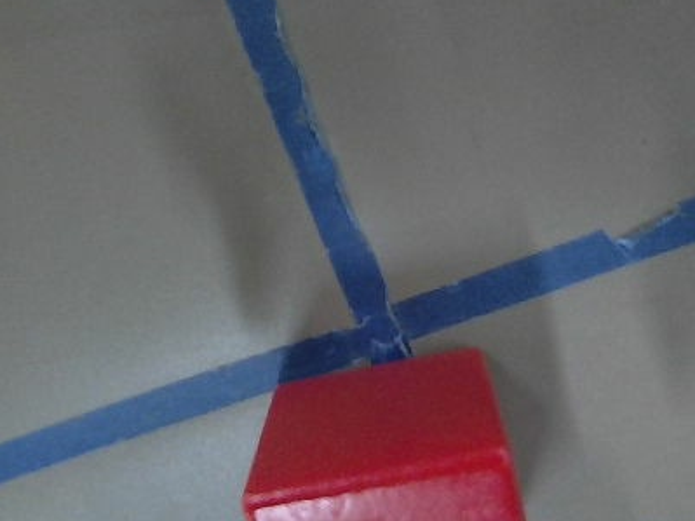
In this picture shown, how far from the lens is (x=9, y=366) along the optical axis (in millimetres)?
195

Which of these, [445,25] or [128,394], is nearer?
[445,25]

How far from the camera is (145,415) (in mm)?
197

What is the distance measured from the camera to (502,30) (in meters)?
0.168

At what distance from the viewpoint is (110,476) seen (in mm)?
202

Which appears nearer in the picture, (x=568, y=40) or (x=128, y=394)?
(x=568, y=40)

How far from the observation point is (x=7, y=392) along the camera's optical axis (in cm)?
19.7

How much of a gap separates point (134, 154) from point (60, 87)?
21mm

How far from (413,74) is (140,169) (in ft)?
0.209

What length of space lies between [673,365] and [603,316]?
2.0 cm

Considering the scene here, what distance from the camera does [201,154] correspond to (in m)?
0.178

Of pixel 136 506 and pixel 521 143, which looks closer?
pixel 521 143

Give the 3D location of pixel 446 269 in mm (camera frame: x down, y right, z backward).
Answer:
(2, 22, -183)

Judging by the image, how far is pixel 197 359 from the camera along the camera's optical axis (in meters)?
0.192

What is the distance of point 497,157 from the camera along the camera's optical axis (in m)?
0.176

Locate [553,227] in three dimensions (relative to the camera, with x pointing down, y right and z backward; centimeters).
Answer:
(-0.7, 4.5, -17.9)

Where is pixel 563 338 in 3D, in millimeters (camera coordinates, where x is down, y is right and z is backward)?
(18, 50, -187)

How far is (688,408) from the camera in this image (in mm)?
190

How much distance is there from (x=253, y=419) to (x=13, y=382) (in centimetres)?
5.9

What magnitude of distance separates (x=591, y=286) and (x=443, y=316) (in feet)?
0.111
